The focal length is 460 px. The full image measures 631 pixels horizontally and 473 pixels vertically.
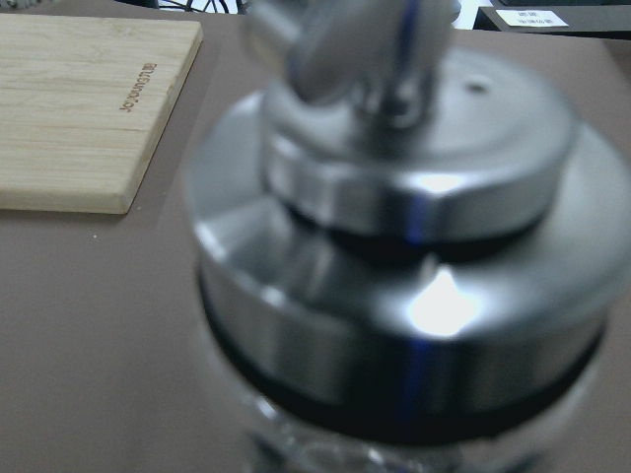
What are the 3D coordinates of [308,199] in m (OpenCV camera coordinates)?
(-0.004, -0.015, 0.187)

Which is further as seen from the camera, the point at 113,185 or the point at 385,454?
the point at 113,185

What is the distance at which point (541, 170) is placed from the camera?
20.8 cm

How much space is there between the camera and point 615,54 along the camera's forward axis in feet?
1.466

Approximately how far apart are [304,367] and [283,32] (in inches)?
4.82

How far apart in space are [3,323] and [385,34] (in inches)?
8.76

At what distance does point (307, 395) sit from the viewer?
179 millimetres

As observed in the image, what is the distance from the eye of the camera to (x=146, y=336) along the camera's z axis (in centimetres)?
22.3

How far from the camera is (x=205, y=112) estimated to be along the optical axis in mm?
354

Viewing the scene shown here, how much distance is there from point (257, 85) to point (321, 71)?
236mm

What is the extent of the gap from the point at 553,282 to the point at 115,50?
37.0 centimetres

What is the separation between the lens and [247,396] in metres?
0.201

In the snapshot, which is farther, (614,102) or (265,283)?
(614,102)

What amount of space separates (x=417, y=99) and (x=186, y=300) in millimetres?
151

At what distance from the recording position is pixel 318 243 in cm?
18.3

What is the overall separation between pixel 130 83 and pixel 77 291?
182 mm

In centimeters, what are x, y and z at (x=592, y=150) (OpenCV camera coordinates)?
(18.3, -5.7, 30.3)

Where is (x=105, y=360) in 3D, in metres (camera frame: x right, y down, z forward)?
(-0.099, 0.059, 0.214)

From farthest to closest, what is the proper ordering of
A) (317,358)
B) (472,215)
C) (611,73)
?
(611,73)
(472,215)
(317,358)

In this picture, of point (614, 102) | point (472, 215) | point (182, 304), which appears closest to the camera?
point (472, 215)

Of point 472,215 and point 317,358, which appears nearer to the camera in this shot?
point 317,358

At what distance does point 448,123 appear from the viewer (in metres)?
0.212

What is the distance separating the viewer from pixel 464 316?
0.567 feet
